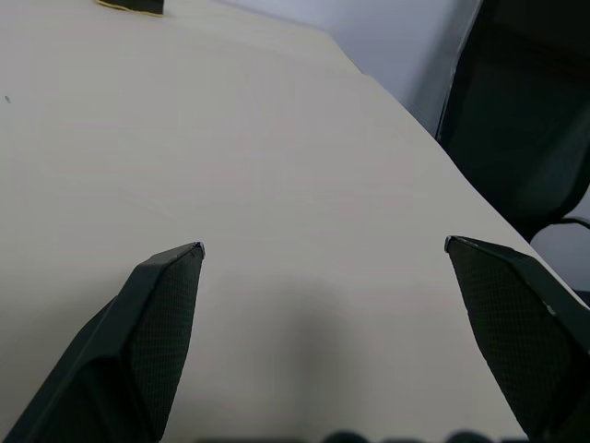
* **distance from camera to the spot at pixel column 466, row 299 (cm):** 9.6
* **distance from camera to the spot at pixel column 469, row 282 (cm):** 9.3
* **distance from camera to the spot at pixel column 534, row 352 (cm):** 6.8
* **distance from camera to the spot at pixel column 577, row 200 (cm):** 81.7
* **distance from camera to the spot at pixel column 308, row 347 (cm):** 12.8
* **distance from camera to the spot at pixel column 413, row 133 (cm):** 38.1
